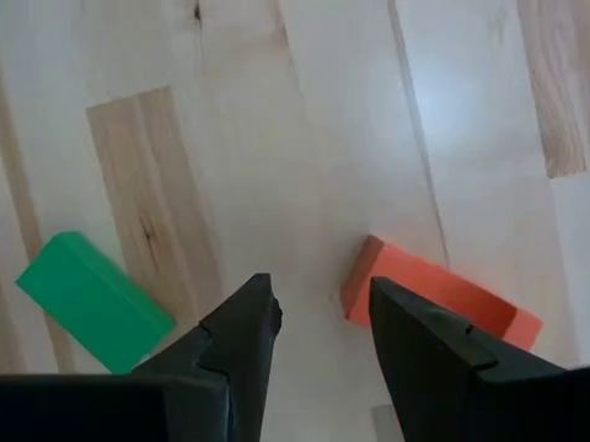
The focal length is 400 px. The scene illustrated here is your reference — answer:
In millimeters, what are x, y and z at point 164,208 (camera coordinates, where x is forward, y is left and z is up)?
(167, 55, 5)

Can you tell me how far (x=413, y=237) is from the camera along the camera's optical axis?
6.35 inches

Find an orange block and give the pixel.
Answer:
(440, 298)

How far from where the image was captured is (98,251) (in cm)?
16.8

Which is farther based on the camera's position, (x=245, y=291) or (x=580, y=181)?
(x=580, y=181)

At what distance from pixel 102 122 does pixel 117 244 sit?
5.2cm

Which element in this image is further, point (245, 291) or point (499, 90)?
point (499, 90)

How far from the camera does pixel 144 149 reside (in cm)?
16.5

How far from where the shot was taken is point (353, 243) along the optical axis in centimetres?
16.3

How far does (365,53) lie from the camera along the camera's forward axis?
0.515 feet

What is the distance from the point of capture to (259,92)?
161mm

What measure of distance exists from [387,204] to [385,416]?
0.089m

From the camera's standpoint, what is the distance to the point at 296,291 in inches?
6.54

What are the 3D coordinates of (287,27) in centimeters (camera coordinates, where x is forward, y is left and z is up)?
(15.8, 0.3, 7.6)

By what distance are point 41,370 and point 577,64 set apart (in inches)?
10.09

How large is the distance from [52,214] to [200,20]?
4.08 inches

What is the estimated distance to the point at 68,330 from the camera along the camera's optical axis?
0.515 ft
